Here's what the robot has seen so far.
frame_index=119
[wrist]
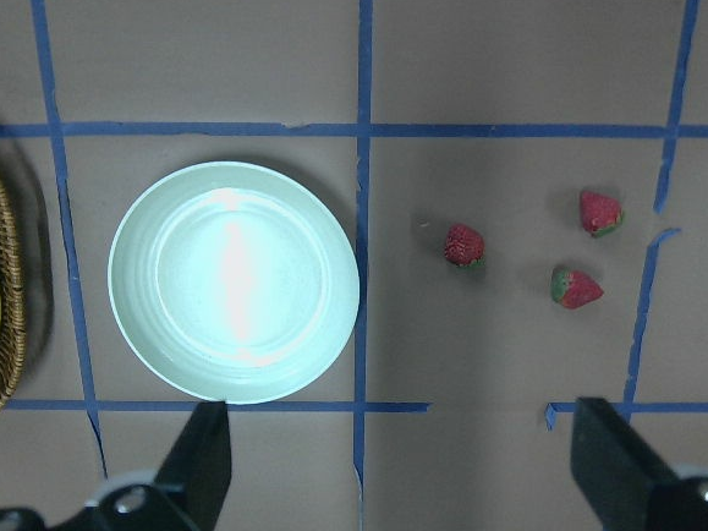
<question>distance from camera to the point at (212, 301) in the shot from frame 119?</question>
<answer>It's 47.1 cm away.</answer>
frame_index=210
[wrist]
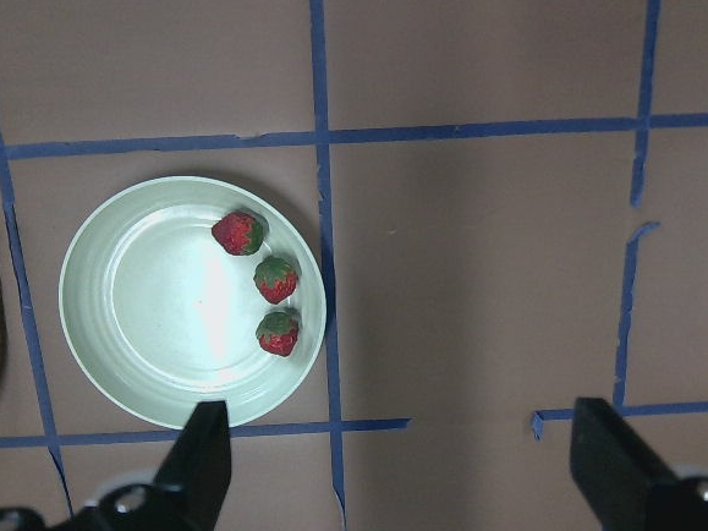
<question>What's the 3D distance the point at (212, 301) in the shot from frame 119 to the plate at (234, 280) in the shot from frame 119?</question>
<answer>2.6 cm</answer>
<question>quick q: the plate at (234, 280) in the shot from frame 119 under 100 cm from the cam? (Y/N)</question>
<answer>Y.</answer>
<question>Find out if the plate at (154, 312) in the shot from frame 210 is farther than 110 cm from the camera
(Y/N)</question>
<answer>N.</answer>
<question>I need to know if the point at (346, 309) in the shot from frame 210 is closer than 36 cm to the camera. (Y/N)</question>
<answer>N.</answer>
